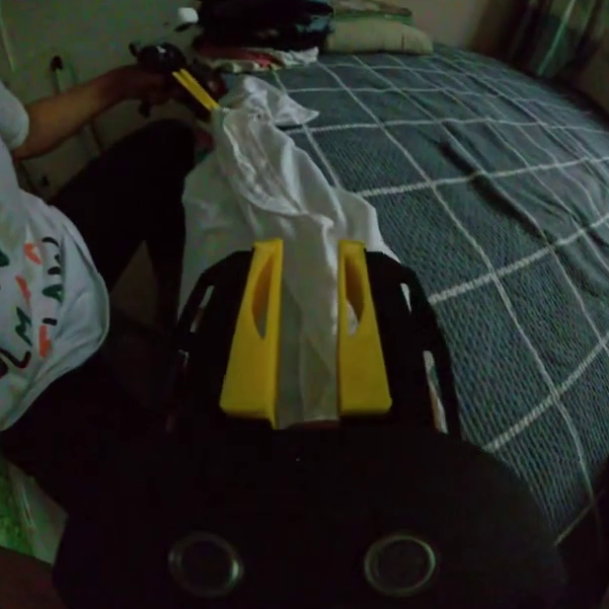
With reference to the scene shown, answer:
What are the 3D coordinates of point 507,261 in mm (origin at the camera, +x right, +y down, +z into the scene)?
(396, -67, 447)

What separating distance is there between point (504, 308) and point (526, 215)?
27.8 cm

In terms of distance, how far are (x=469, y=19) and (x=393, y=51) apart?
111.6cm

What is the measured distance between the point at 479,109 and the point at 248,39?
0.890 meters

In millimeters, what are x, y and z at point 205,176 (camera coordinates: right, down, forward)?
(-204, -248, 496)

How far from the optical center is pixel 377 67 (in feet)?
2.685

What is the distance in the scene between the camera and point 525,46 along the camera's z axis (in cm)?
103.4

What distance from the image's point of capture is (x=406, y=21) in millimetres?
825

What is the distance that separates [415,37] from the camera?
2.793ft

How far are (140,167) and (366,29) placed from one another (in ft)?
3.729

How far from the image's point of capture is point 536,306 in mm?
414

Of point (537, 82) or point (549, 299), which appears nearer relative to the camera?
point (549, 299)

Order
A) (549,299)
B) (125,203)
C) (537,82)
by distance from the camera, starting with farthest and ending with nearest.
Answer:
1. (537,82)
2. (125,203)
3. (549,299)

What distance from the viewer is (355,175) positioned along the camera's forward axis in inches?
20.38

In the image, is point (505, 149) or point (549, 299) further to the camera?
point (505, 149)

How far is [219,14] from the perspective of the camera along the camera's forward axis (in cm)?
55.5

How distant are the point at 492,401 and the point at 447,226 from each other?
326 mm

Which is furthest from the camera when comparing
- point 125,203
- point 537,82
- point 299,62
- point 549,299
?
point 537,82

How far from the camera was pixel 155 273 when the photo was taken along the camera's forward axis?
0.879 m

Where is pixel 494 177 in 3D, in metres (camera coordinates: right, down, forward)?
(0.486, -0.302, 0.545)

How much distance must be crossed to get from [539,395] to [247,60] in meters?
1.205

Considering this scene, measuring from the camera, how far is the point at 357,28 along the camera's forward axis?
0.791 m

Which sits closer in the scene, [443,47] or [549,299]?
[549,299]
